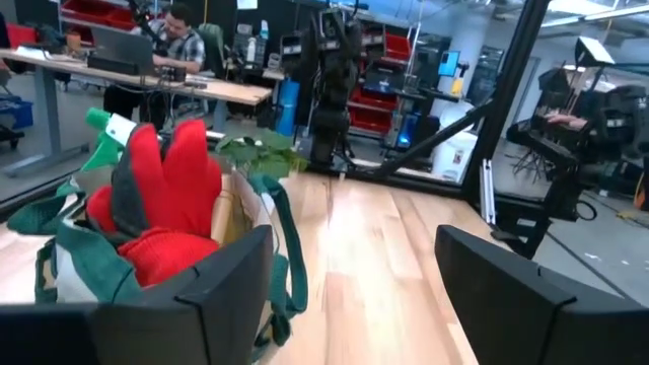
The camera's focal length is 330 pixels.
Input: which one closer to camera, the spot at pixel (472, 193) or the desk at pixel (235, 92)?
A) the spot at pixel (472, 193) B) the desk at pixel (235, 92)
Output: A)
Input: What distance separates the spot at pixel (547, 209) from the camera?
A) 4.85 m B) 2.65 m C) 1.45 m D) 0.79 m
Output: D)
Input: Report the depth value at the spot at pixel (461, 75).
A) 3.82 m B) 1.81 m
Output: A)
